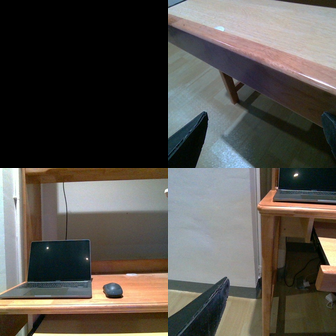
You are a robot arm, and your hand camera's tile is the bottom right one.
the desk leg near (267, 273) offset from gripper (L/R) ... left 2.3 cm
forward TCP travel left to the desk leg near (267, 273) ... 31.7 cm
